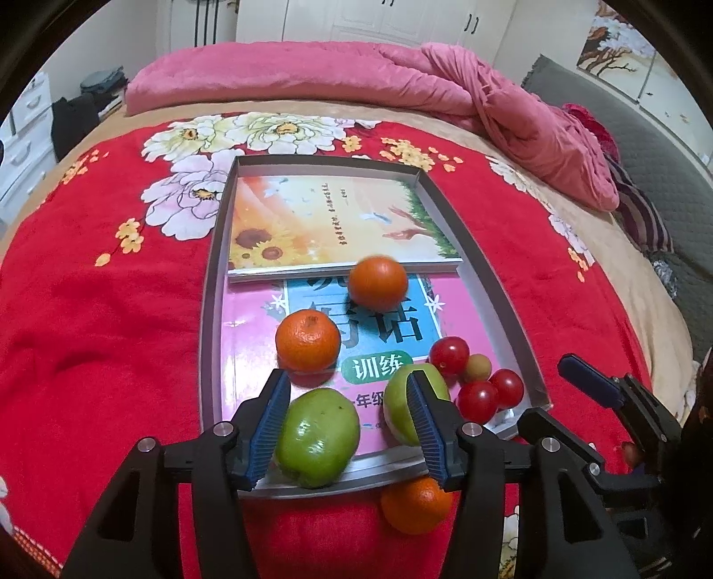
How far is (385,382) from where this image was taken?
0.579 ft

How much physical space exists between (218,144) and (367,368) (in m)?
0.336

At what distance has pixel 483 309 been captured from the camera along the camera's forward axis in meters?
0.229

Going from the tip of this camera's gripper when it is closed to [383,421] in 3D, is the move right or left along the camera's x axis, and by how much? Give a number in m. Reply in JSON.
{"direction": "right", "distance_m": 0.021}

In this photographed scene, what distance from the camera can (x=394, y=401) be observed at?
143 mm

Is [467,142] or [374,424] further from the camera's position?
[467,142]

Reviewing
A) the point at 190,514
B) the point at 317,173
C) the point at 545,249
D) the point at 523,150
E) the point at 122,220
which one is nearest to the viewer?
the point at 190,514

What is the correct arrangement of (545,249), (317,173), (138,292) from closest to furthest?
(138,292) → (317,173) → (545,249)

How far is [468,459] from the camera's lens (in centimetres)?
6.7

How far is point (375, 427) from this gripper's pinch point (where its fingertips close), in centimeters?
5.2

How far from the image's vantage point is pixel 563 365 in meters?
0.145

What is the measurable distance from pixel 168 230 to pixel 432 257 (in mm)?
241

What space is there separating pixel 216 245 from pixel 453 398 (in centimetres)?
20.4

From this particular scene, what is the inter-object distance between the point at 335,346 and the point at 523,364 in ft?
0.495

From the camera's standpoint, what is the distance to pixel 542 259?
29.3 cm

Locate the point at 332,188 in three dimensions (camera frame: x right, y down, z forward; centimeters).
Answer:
(-2.0, -12.4, 27.4)

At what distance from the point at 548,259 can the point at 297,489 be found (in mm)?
377

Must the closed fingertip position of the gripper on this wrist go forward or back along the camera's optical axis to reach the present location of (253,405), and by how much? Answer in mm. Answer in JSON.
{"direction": "back", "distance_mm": 42}

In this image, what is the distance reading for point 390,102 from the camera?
53.5cm

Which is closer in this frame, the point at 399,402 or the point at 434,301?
the point at 399,402

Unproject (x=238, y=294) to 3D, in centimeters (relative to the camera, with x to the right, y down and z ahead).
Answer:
(-8.3, -0.8, 19.0)

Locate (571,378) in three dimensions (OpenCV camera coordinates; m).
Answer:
(0.151, 0.050, 0.140)

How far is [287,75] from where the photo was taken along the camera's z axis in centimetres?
43.9

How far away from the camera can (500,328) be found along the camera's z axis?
21.1 centimetres

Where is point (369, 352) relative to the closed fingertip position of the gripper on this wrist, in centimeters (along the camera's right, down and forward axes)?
(1.2, -0.2, 5.6)

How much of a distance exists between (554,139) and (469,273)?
1.755 ft

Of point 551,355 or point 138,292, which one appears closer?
point 138,292
